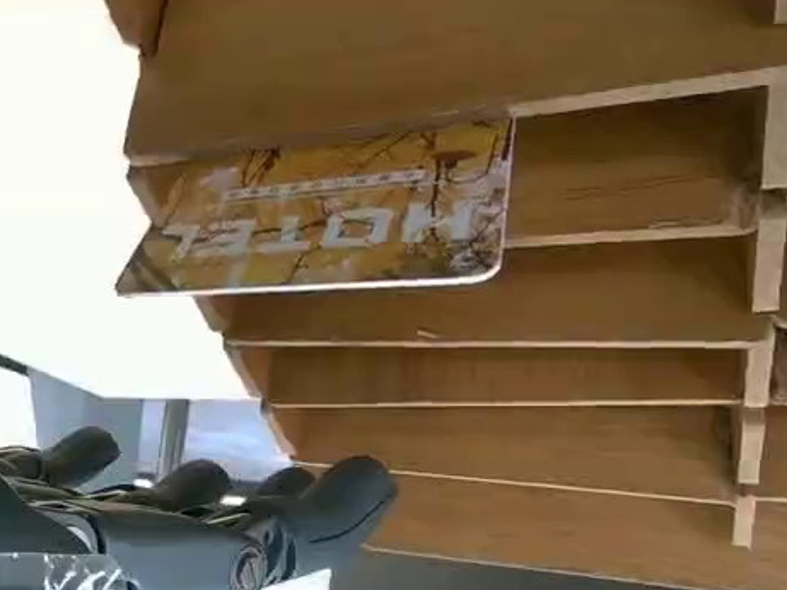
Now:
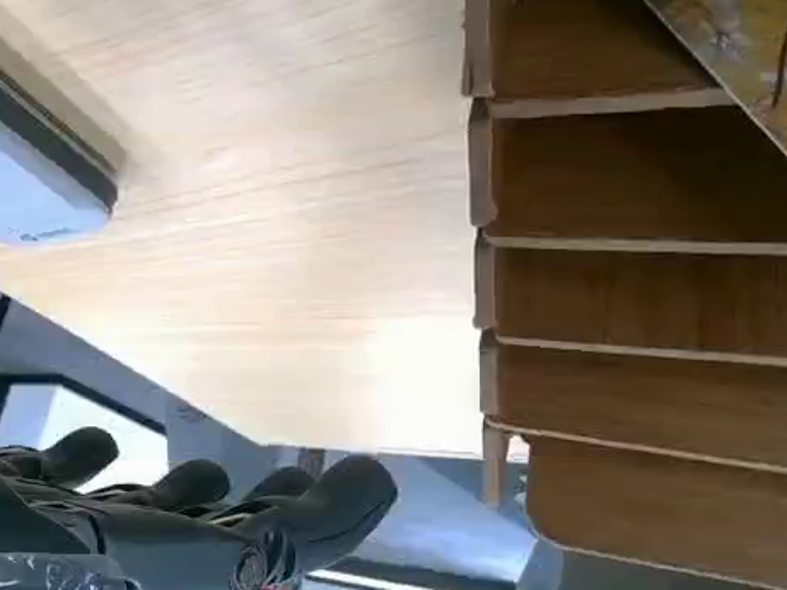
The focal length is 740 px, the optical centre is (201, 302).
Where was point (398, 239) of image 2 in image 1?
hidden
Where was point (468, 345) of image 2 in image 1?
hidden
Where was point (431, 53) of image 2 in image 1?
hidden
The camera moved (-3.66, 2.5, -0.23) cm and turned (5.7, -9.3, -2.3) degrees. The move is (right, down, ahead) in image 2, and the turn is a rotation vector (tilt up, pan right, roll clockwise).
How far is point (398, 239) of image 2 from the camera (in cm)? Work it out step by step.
In image 1: hidden, so can't triangulate
Depth ≈ 33.5 cm
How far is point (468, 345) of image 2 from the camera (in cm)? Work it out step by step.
In image 1: hidden, so can't triangulate
Depth ≈ 43.0 cm
